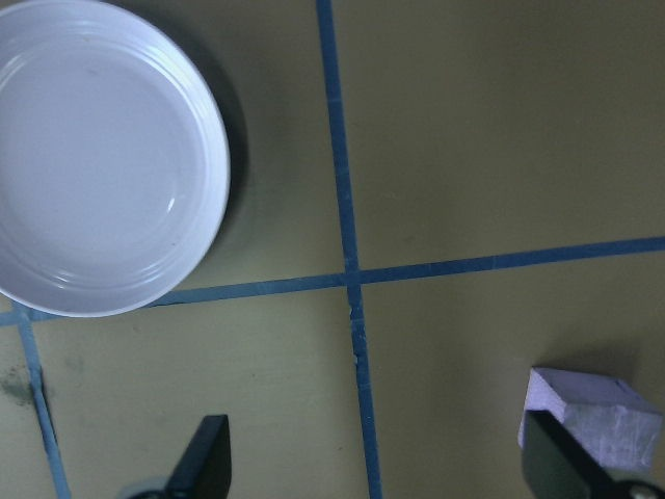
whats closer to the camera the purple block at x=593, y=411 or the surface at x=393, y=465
It looks like the purple block at x=593, y=411 is nearer.

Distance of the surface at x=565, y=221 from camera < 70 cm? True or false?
true

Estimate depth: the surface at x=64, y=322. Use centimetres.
Roughly 34.7 cm.

